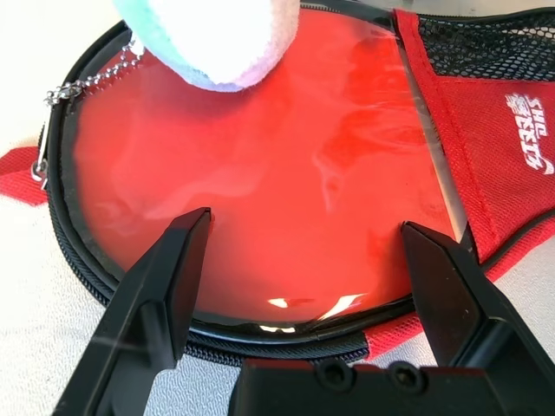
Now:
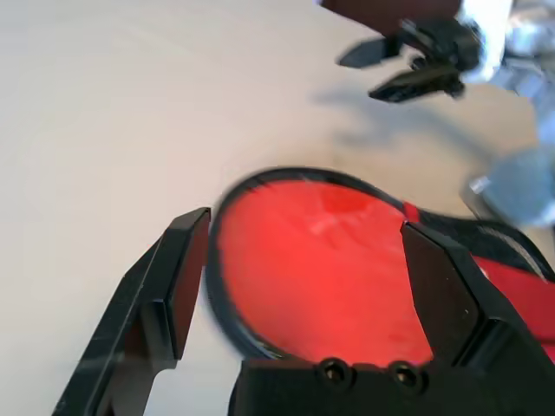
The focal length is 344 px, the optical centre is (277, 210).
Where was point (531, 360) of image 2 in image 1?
on the gripper
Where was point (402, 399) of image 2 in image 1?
on the gripper
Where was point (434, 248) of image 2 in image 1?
on the gripper
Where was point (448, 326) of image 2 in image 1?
on the gripper
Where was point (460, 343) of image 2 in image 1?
on the gripper
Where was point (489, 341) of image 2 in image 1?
on the gripper
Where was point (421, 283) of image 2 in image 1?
on the gripper
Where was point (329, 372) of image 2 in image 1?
on the gripper
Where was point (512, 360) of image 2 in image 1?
on the gripper
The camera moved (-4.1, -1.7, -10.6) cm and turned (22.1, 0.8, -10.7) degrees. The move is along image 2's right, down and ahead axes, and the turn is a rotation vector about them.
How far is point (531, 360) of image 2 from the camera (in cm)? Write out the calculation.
In image 1: it moves with the camera, so can't triangulate
Depth by eye ≈ 6.9 cm
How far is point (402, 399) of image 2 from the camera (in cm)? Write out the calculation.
In image 1: it moves with the camera, so can't triangulate
Depth by eye ≈ 5.6 cm
